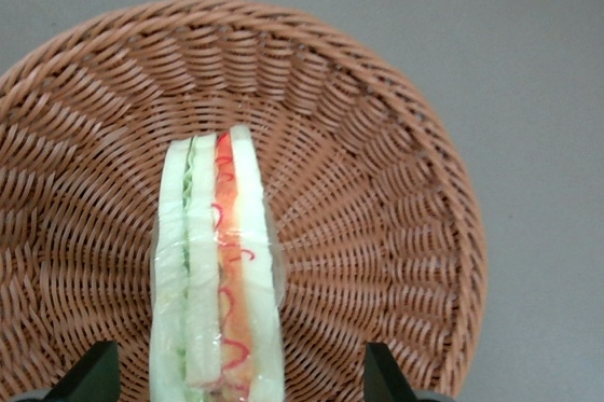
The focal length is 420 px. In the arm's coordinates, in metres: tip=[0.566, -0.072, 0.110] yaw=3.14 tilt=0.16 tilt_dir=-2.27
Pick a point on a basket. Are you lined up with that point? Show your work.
Basket: at (46, 182)
Where the gripper would land: (244, 349)
Offset right in the picture ≈ -0.111 m
Offset up in the picture ≈ 0.069 m
Picture right, in the arm's axes = (cos(yaw), sin(yaw)) = (cos(3.14), sin(3.14)) = (-1.000, 0.002)
Picture up, in the arm's axes = (-sin(yaw), cos(yaw)) = (-0.002, -1.000)
Move = offset right × picture right + offset up × picture up = -0.111 × (-1.000, 0.002) + 0.069 × (-0.002, -1.000) = (0.111, -0.069) m
Target = tip + move = (0.566, -0.072) + (0.111, -0.069) = (0.677, -0.141) m
Length of the move = √(0.111² + (-0.069)²) = 0.131 m
Lined up (within 0.02 m)? 0.131 ≥ 0.02, so no
